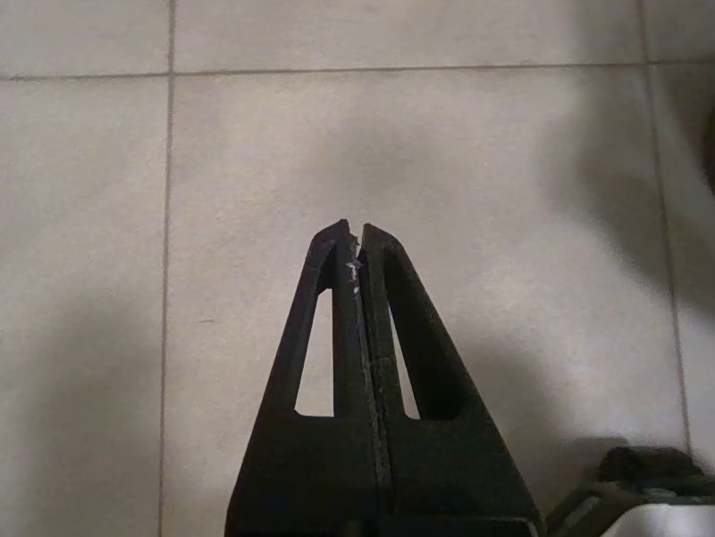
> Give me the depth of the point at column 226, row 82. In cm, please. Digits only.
70.1
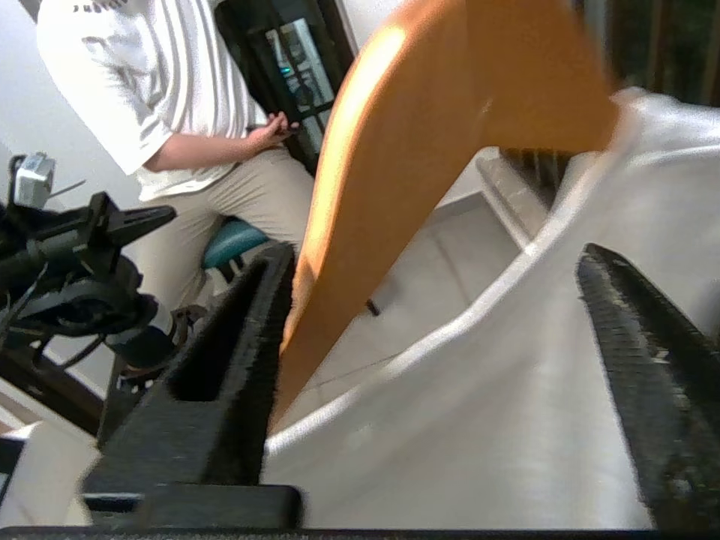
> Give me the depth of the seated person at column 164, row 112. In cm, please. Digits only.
127.6
